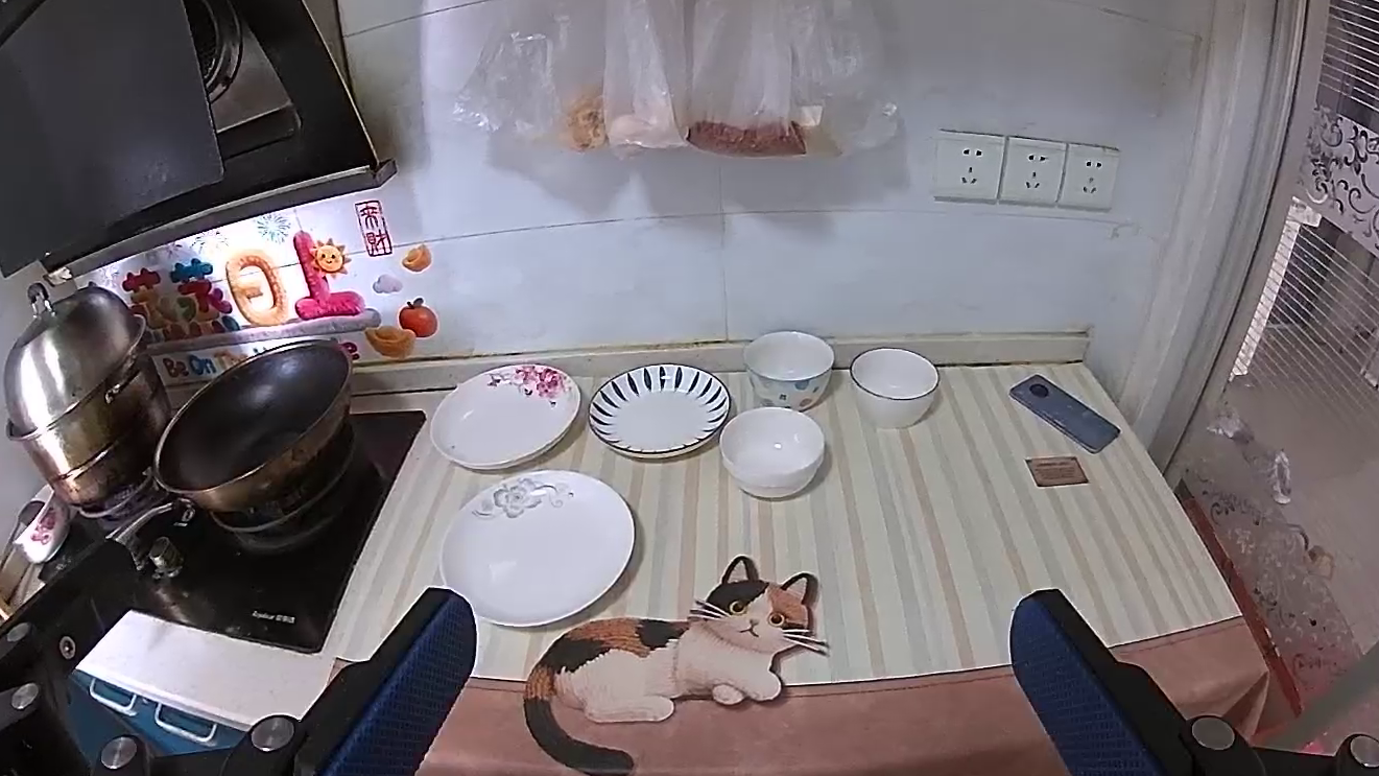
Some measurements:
A vertical line sweeps across the photo from left to right. Which does it reach last, the phone or the black wok?
A. the phone B. the black wok
A

If someone looked at this image through the back of the sheet, on which side of the phone would they see the black wok, right or left?
A. right B. left
A

